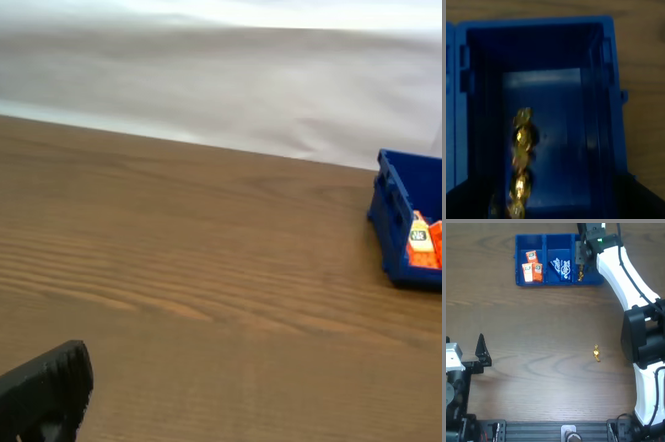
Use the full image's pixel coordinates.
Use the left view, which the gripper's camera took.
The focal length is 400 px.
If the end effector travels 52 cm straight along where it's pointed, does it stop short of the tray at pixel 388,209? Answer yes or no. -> no
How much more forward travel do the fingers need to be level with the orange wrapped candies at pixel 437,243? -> 29.0 cm
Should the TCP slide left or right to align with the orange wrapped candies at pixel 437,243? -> right
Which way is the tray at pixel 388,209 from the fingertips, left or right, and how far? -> right: 9.8 cm
